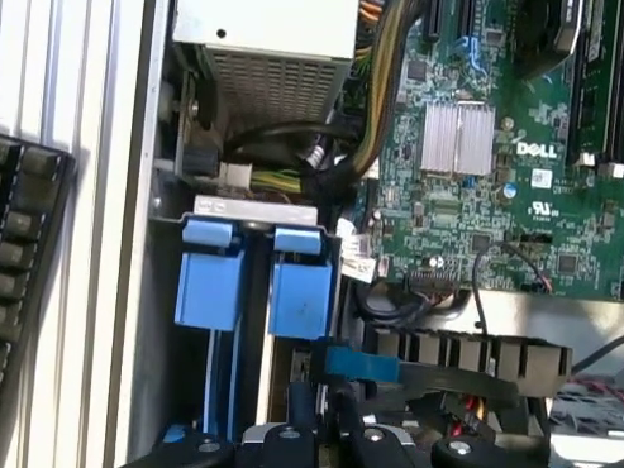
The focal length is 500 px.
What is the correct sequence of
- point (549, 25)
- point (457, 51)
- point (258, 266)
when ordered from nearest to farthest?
1. point (258, 266)
2. point (549, 25)
3. point (457, 51)

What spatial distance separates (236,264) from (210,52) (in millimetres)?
76

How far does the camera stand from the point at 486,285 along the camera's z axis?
0.330 metres

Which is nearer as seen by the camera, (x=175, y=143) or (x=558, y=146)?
(x=175, y=143)

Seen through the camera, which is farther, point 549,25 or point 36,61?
point 36,61

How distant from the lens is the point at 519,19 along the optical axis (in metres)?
0.309

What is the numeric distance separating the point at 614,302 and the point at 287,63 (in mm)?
291

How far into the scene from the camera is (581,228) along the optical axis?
335 millimetres

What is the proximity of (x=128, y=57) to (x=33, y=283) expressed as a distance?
16.5 cm

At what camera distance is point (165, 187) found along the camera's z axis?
19.6 cm

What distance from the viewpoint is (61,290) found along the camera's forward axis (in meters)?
0.331

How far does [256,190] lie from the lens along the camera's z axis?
25.4 cm

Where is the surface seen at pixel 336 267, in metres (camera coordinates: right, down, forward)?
(0.009, 0.012, 0.184)

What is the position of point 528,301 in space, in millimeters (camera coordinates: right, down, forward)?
(146, 46, 343)

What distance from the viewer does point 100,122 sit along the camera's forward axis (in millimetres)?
334

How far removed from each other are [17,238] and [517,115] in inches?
12.90

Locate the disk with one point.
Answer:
(361,363)

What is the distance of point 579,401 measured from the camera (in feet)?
1.023
